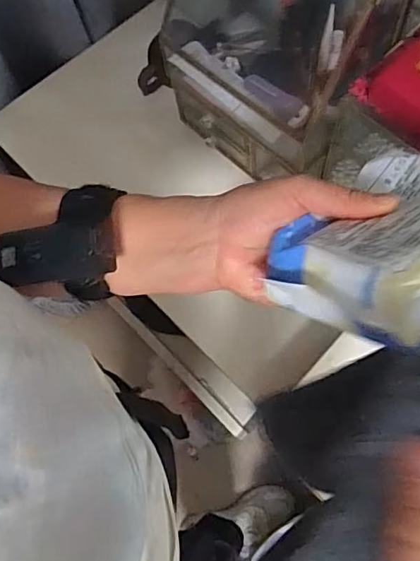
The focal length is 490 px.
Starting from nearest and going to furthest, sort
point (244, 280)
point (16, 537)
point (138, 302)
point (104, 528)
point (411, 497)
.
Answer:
point (411, 497)
point (16, 537)
point (104, 528)
point (244, 280)
point (138, 302)

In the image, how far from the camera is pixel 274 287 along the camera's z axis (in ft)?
0.947

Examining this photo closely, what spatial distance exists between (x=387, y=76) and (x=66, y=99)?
0.545m

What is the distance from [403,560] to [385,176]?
0.228 m

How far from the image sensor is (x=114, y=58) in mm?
774

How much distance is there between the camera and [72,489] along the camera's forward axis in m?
0.255

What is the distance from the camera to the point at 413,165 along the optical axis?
1.016ft

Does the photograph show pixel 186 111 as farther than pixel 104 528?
Yes

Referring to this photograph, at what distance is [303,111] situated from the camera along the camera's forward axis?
0.587 meters

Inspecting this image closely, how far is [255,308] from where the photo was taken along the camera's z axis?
25.62 inches

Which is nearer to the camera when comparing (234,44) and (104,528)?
(104,528)

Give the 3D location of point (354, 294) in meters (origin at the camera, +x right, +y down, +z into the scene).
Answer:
(0.070, 0.006, 0.237)

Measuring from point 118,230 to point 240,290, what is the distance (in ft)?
0.286

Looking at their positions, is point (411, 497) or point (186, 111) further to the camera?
point (186, 111)

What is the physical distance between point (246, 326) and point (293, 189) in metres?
0.370

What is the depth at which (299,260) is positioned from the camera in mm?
274

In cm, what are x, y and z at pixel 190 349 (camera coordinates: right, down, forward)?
(-3.2, 11.8, 92.0)

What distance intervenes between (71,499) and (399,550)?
0.515 feet

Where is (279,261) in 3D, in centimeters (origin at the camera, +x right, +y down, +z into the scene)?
(4.0, -1.3, 28.4)

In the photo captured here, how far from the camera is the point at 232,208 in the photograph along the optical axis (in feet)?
1.000

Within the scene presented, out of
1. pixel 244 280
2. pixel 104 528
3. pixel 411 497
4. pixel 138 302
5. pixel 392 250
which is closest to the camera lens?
pixel 411 497

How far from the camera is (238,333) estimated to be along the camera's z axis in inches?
25.46
